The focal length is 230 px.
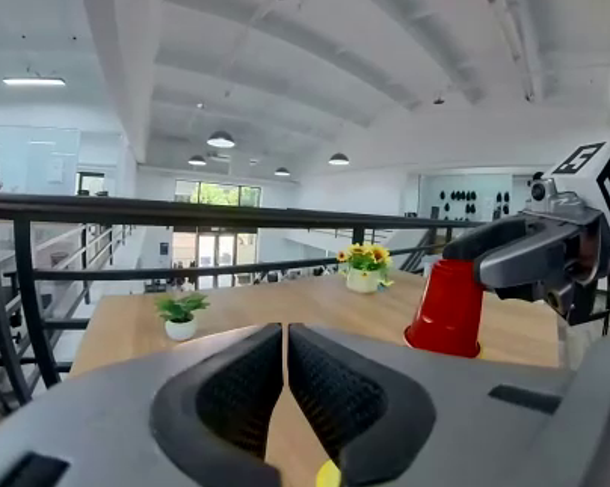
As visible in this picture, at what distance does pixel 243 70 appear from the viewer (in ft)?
11.550

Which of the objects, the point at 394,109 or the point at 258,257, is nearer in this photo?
the point at 394,109

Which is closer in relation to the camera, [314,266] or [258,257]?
[314,266]

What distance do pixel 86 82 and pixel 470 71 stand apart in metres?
7.004

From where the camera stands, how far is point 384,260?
0.780m

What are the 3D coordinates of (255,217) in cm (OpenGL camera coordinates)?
(-18.0, 9.3, -82.5)

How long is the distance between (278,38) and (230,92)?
6.081 feet

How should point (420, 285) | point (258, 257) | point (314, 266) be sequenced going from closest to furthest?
point (420, 285)
point (314, 266)
point (258, 257)

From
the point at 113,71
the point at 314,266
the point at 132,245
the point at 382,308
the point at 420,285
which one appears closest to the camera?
the point at 382,308

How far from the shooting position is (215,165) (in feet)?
19.738

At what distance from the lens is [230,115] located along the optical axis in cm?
488.0

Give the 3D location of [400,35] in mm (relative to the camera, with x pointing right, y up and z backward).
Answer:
(1529, 3021, -2489)

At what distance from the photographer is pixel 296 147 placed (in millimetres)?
6784

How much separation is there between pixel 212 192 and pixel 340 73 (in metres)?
4.473

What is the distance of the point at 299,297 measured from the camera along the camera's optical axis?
703 millimetres

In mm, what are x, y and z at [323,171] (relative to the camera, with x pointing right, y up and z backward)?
(599, 2189, -6719)

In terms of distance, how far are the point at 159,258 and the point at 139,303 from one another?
727.0 cm

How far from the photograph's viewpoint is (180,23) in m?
2.099

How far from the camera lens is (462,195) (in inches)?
213.66

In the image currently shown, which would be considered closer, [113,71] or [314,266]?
[314,266]

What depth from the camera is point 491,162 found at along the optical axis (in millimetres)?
3845

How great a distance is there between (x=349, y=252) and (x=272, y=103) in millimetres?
5208

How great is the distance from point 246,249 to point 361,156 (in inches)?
168.35
